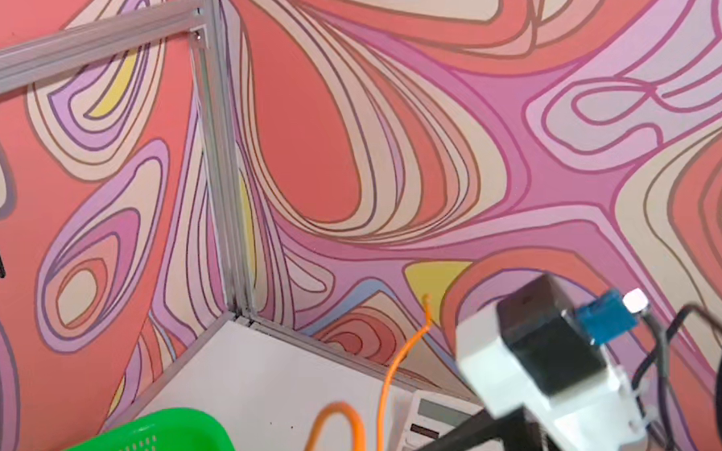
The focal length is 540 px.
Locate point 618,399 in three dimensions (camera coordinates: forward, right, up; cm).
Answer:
(21.9, 9.6, -6.2)

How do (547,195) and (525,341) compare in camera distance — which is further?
(547,195)

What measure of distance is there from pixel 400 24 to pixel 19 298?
0.502 metres

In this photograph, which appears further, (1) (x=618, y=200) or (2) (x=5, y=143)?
(1) (x=618, y=200)

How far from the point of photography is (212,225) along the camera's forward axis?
2.706 ft

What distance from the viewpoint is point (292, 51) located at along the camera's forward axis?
66.7 cm

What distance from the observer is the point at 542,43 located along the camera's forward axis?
0.544 m

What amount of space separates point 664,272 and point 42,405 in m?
0.704

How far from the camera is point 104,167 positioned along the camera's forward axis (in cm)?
62.1

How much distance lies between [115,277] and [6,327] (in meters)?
0.147

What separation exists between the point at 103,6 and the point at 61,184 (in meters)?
0.193

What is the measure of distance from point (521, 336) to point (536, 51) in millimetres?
409

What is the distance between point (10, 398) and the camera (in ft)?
1.841

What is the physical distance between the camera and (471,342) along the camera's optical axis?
0.722ft

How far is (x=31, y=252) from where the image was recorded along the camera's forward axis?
1.819 feet

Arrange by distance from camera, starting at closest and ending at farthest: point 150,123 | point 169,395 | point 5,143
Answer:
point 5,143 < point 150,123 < point 169,395

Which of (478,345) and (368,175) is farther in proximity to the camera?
(368,175)

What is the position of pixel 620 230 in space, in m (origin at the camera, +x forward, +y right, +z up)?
(0.594, 0.261, -0.005)

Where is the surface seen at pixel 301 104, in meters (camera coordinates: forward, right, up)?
(0.696, -0.081, 0.147)

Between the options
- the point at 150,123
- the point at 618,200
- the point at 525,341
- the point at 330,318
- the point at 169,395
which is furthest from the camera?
the point at 330,318

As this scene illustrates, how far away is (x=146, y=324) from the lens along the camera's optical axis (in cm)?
73.9

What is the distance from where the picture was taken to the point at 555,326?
20.4 cm

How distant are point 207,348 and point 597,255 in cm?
54.3
